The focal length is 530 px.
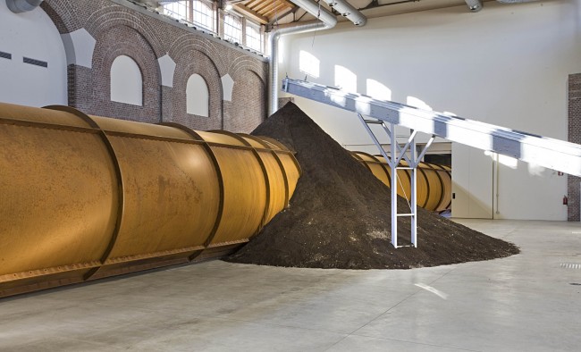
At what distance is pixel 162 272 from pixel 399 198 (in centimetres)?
645

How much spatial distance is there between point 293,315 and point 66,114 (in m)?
4.57

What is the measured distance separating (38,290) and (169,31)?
16.2 meters

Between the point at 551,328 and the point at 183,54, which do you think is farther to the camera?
the point at 183,54

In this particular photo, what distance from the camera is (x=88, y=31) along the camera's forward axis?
17906 millimetres

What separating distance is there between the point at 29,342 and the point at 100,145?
3.53m

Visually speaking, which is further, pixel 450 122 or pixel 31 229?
pixel 450 122

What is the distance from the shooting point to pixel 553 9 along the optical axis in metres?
21.3

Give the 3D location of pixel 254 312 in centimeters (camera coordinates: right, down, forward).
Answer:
(-42, 157, 605)

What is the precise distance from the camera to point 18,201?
6336 mm

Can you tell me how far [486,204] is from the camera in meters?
22.1

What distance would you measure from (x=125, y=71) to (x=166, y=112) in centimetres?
248

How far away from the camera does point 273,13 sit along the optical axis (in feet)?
92.9

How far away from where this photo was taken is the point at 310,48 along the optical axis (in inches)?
1064

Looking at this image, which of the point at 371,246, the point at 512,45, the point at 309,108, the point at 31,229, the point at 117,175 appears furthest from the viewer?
the point at 309,108

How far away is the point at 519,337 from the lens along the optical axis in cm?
502

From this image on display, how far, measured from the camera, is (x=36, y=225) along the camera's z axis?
21.6 ft

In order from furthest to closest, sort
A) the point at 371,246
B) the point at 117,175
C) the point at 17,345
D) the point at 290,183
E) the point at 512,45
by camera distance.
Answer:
the point at 512,45
the point at 290,183
the point at 371,246
the point at 117,175
the point at 17,345

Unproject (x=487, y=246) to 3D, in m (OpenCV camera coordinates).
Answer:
(4.26, 1.52, 11.39)

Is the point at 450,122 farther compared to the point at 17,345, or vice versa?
the point at 450,122

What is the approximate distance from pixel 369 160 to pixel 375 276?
1036cm

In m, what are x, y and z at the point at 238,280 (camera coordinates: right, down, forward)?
(-0.81, 1.62, 8.19)

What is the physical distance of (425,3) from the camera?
24047 mm
